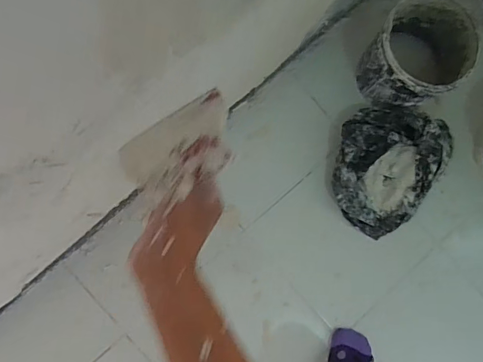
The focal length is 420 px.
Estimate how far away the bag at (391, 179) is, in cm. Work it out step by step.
Opposite edges: (378, 105), (378, 239)
Real span ≈ 28.6 cm
Span in the image = 239 - 105 = 134 px
Depth = focal length * real span / span in the image = 420 * 28.6 / 134 = 89.6 cm
